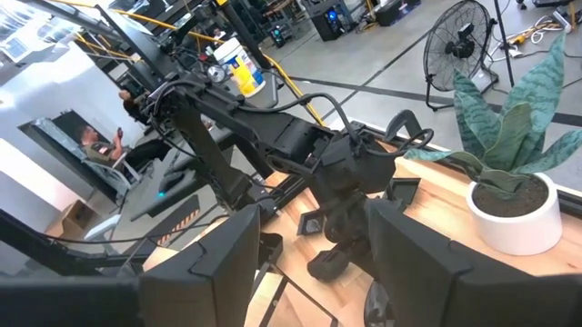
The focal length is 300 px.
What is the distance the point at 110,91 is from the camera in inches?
196.39

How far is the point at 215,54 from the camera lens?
42.90 inches

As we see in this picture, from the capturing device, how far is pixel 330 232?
1.403 feet

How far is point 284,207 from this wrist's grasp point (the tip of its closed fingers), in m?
0.658

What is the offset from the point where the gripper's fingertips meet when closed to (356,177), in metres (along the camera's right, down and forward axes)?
(0.068, -0.005, 0.234)

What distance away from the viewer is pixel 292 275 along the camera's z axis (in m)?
0.576

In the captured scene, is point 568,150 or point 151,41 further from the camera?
point 151,41

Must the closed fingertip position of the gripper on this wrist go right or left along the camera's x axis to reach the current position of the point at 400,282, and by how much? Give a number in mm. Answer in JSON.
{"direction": "right", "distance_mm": 21}

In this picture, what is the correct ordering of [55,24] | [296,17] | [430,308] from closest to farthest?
[430,308] < [55,24] < [296,17]

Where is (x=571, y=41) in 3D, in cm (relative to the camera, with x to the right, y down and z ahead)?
(178.8, -78.7, 185.2)

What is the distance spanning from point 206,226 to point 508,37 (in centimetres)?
259.0

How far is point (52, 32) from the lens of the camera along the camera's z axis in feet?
12.402

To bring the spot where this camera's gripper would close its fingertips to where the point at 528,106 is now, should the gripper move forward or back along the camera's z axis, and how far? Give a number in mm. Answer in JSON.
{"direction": "forward", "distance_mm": 148}

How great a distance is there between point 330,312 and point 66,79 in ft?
19.356

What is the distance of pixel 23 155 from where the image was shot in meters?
4.443

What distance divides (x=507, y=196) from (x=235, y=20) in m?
1.120

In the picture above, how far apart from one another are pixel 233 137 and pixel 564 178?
55.35 inches

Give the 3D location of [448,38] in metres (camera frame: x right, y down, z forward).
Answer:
(1.043, -0.829, 1.903)

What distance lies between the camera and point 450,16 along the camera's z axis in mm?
1847

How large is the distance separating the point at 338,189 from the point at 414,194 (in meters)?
0.240

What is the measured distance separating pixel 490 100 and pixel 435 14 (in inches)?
81.28

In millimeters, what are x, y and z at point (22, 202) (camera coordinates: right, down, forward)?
(-3971, 543, 4352)

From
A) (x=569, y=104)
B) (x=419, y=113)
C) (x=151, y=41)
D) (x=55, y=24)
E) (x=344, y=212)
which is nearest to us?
(x=344, y=212)

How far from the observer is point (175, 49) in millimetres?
1173

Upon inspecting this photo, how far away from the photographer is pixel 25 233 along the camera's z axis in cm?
56.9

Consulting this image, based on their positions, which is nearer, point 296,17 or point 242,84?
point 242,84
